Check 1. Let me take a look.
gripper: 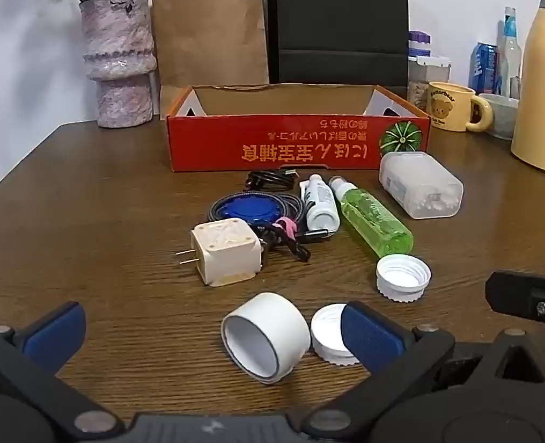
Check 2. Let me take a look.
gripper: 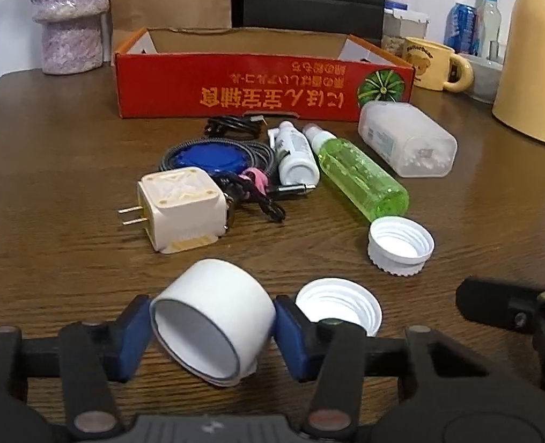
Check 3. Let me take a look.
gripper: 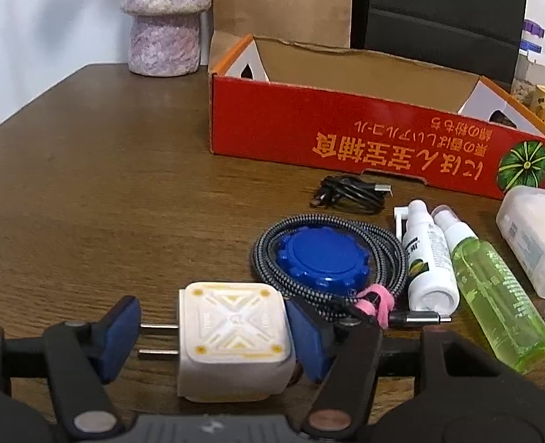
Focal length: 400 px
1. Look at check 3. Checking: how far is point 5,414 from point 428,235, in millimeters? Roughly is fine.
225
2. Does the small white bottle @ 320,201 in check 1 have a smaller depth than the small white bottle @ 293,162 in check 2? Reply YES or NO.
NO
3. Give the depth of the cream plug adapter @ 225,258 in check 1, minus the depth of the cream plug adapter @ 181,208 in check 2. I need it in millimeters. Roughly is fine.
68
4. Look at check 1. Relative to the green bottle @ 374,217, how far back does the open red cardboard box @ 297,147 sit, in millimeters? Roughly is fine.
146
